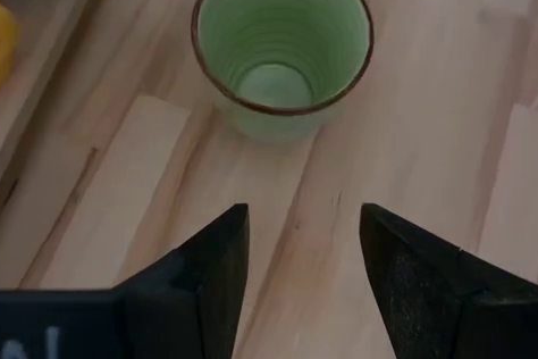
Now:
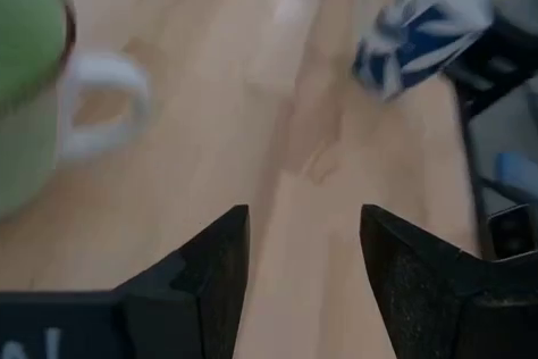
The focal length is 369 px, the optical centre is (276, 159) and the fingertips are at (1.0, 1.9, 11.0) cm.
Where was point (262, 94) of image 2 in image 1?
[495, 22]
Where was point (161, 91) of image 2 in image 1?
[392, 36]
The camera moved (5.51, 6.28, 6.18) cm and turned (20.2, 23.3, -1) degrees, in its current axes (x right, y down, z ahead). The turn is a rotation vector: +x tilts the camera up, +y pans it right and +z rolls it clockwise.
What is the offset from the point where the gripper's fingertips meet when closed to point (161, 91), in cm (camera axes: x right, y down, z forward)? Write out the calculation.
In image 1: (392, 36)
Lens distortion: small
Without the rotation = (392, 36) rotated by (-20.2, -23.3, 1) degrees = (236, 175)
Shift in y = 175 - 91 = 84 px
Pixels from centre = 175 - 159 = 16 px
Depth = (focal length × move down - pixels from centre × move ahead) / shift = (369 × 6.28 - 16 × 6.18) / 84 = (2317.32 - 98.88) / 84 = 2218.44 / 84 = 26.4 cm
Right of the camera = (x - centre x) × depth / focal length = (161 - 276) × 26.4 / 369 = -8.2 cm
Down from the camera = (y - centre y) × depth / focal length = (91 - 159) × 26.4 / 369 = -4.9 cm
Offset = (right, down, depth) - fingertips = (-8.2, -4.9, 26.4) - (1.0, 1.9, 11.0) = (-9.2, -6.8, 15.4) cm
Between the fingers? no
